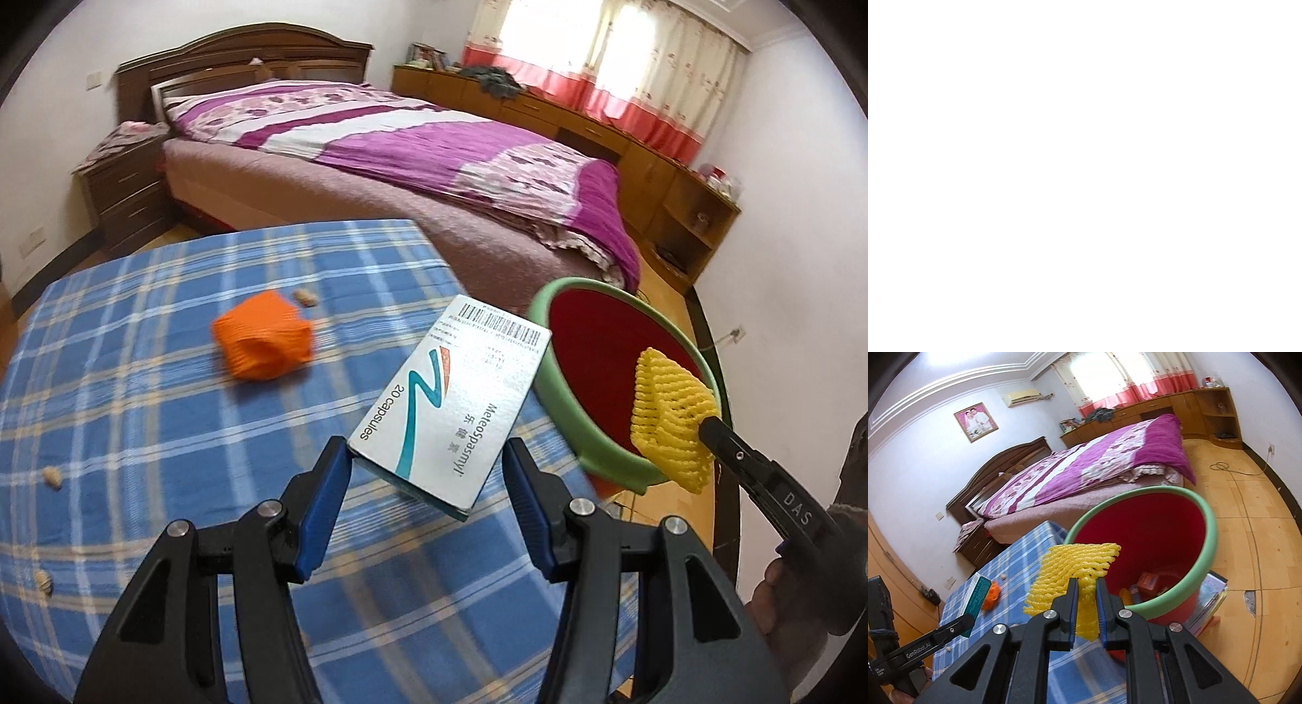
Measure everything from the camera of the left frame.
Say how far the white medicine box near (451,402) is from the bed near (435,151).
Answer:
around 880 mm
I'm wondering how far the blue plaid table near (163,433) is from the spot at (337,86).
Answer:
around 2477 mm
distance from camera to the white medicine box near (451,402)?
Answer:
around 120 mm
